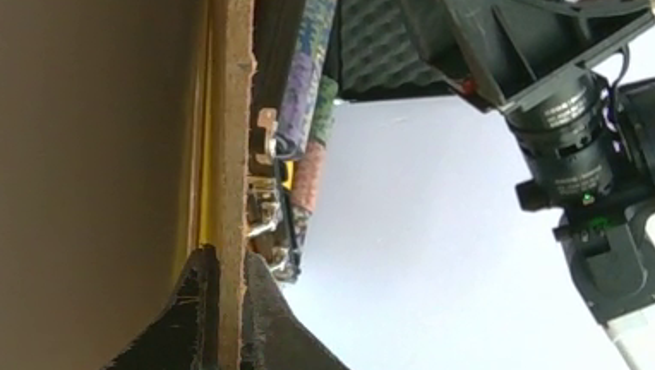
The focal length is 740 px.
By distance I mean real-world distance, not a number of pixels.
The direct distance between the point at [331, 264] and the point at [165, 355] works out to 87.0 cm.
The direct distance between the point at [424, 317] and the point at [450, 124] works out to 25.8 cm.
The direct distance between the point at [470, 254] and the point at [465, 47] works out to 53.8 cm.
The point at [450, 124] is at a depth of 87.0 cm.
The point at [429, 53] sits 49.6 cm from the camera.
